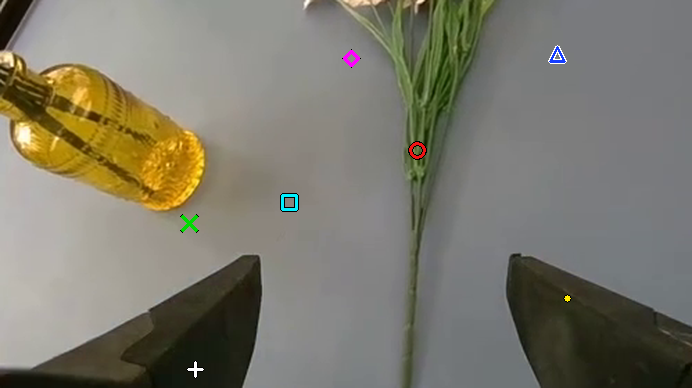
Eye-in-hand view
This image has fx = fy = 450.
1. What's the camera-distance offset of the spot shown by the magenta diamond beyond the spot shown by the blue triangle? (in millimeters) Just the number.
49
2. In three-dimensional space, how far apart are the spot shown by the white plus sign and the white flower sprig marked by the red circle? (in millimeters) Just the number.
200
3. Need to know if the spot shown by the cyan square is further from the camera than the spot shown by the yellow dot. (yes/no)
yes
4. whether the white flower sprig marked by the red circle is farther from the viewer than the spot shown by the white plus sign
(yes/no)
yes
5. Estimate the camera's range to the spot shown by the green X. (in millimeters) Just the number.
309
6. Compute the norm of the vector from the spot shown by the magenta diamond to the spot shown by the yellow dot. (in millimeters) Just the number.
246
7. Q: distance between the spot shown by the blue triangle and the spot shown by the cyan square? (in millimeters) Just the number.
179
